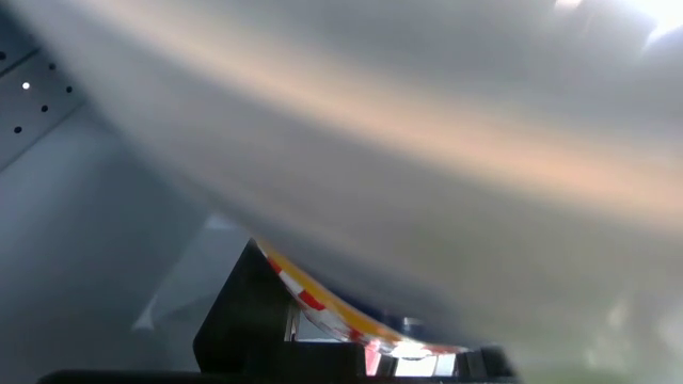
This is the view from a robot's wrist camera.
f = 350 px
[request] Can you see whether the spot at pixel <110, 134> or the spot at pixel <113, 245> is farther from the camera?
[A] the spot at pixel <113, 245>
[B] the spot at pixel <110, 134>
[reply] B
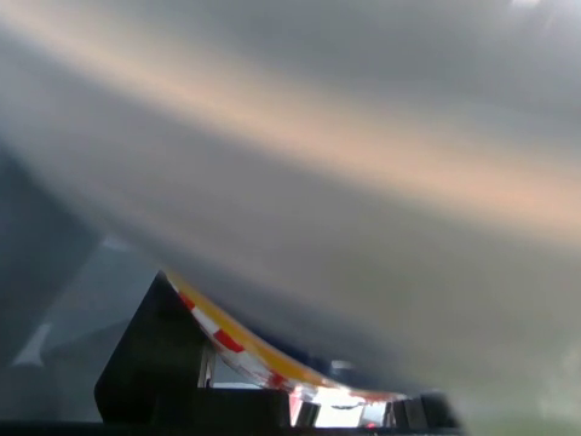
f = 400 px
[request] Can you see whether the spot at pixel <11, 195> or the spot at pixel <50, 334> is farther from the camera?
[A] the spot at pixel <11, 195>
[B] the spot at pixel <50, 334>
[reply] A
